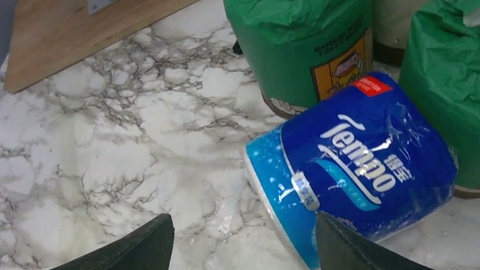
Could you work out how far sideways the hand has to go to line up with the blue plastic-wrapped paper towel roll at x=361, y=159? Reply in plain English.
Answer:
6.8cm to the right.
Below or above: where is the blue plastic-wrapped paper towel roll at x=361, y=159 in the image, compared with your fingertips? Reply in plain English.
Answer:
In the image, the blue plastic-wrapped paper towel roll at x=361, y=159 is above the fingertips.
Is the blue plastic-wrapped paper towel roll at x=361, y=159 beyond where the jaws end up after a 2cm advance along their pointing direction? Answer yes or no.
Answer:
yes
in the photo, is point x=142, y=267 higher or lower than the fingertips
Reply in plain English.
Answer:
Point x=142, y=267 is lower in the photo.
